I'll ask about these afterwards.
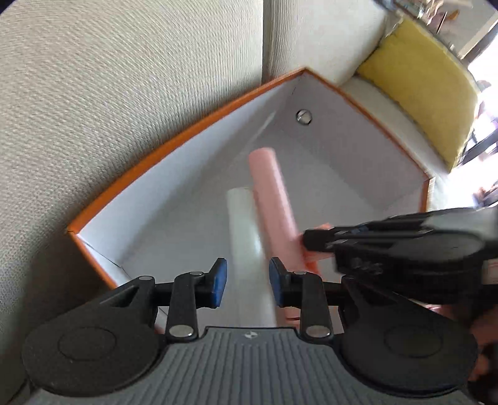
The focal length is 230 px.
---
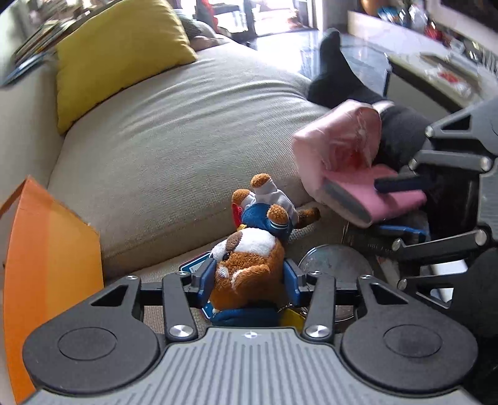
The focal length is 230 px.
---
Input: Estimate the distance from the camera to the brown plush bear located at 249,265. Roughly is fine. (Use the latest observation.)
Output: approx. 0.13 meters
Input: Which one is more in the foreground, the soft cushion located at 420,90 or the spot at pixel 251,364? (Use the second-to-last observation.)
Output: the spot at pixel 251,364
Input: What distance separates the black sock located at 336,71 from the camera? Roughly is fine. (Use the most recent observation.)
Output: approx. 0.29 meters
